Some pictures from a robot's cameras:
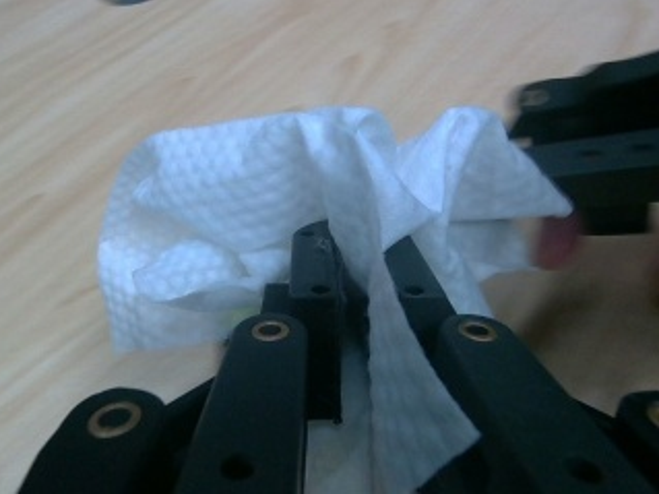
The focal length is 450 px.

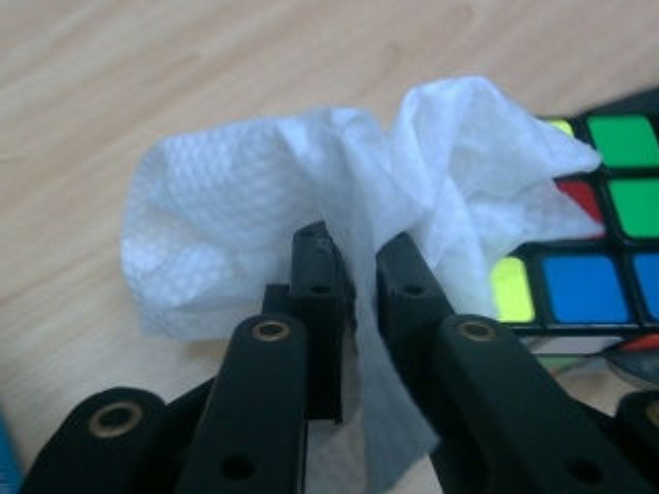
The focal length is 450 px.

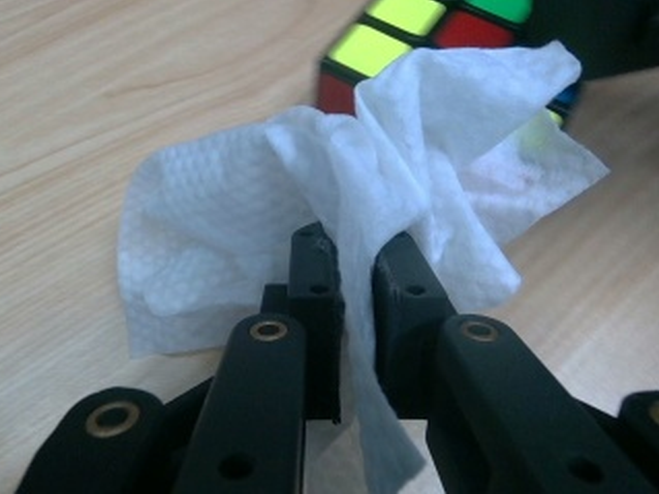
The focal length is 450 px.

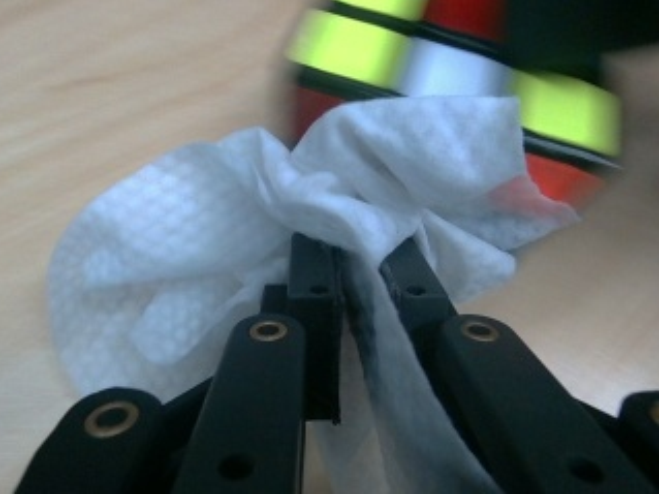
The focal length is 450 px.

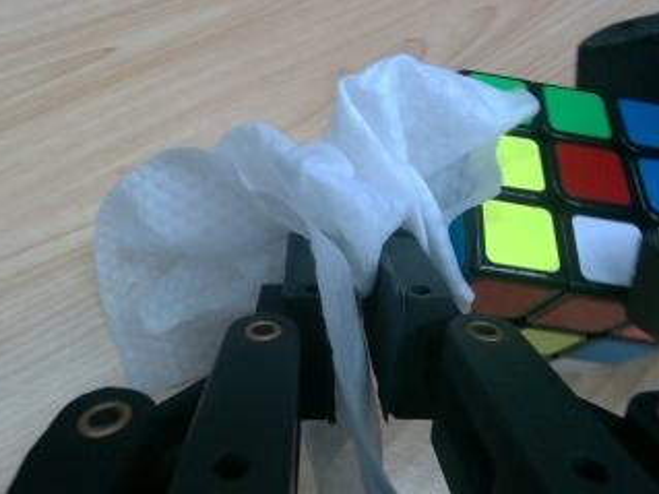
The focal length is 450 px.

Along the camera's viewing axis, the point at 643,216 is 3.3 inches out.
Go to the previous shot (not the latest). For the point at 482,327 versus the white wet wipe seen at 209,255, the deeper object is the white wet wipe seen at 209,255.
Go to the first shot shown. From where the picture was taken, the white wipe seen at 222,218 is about 4.0 inches away.
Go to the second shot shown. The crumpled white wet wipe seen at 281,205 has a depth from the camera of 3.8 inches.
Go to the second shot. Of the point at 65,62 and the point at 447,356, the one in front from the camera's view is the point at 447,356.
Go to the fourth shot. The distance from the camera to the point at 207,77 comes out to 5.8 inches.
